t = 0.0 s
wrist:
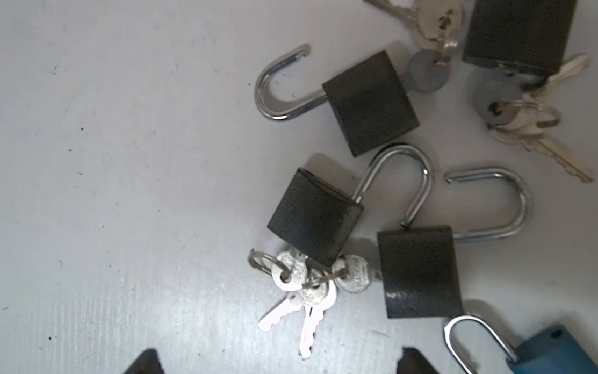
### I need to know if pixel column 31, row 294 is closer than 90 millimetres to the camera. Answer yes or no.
no

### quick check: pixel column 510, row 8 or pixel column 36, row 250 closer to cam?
pixel column 510, row 8

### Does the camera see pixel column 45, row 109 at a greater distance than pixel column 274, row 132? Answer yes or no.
yes

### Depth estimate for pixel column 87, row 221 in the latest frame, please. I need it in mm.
188

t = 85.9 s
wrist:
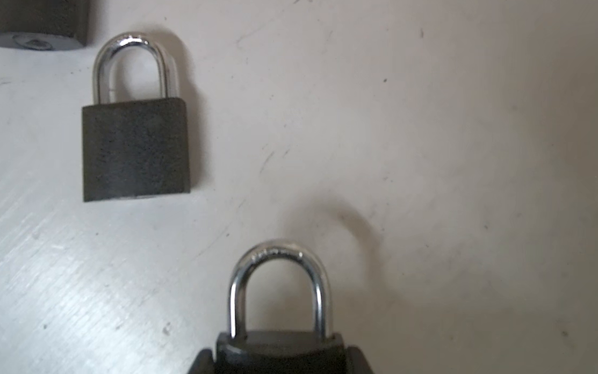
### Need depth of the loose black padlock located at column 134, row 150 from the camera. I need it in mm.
106

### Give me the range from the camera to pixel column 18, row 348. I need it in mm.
116

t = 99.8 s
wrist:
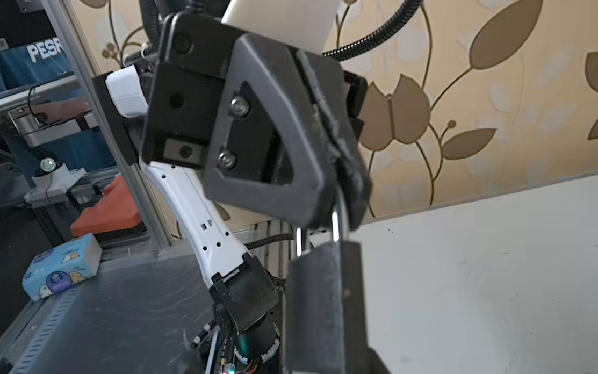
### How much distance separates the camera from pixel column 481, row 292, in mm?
567

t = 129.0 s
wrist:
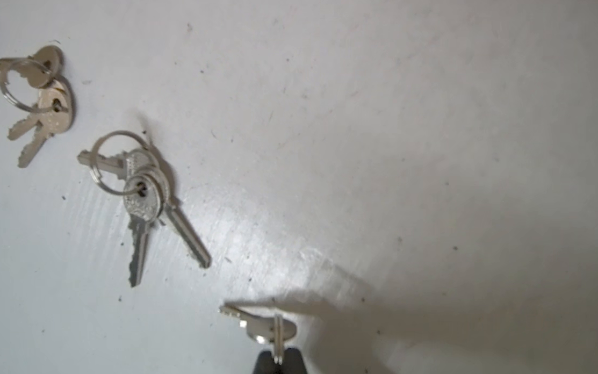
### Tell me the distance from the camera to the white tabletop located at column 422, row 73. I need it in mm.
95

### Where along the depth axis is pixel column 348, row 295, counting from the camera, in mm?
106

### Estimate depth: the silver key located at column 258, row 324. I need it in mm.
113

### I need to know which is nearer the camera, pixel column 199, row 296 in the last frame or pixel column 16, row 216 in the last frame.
pixel column 199, row 296 in the last frame

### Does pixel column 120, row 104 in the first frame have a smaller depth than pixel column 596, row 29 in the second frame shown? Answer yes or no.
no

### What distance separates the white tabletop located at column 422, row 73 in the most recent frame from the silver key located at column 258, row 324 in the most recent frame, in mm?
83

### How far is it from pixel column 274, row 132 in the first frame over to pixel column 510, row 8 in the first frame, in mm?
100

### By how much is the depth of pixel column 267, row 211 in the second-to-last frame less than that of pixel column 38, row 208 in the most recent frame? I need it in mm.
27

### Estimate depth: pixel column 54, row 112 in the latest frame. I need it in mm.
135

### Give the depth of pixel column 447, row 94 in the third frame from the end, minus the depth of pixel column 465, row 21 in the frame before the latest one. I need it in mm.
-534

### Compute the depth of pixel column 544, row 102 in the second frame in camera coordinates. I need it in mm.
123

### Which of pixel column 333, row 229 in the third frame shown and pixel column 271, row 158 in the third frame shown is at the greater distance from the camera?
pixel column 271, row 158 in the third frame shown

